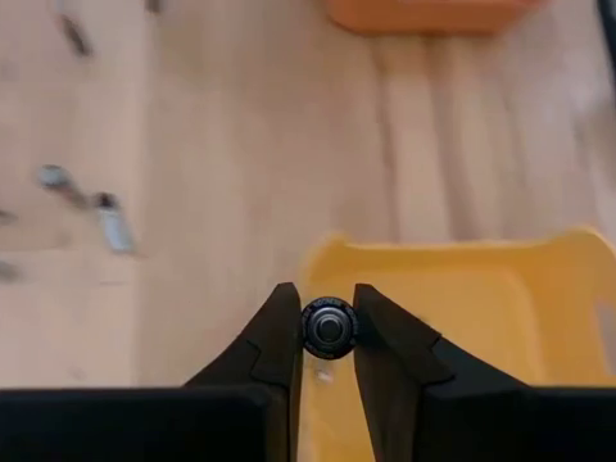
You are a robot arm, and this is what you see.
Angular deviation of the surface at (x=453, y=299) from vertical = 90 degrees
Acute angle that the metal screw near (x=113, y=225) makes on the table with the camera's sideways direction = 65 degrees
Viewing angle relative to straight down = 18 degrees
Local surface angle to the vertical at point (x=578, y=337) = 13 degrees
